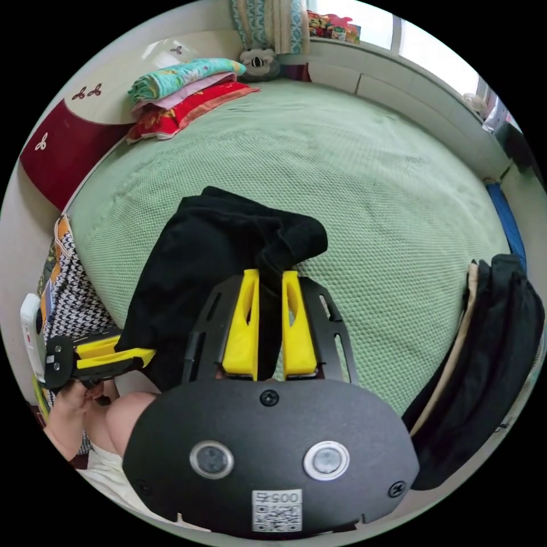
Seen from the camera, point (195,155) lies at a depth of 28 cm.
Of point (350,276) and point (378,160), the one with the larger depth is point (378,160).
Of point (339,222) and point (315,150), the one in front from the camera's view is point (339,222).
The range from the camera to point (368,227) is 21 cm.
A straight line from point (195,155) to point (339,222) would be 35 cm long.
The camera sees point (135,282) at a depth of 20 cm.
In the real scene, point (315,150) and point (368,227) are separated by 20 cm, point to point.
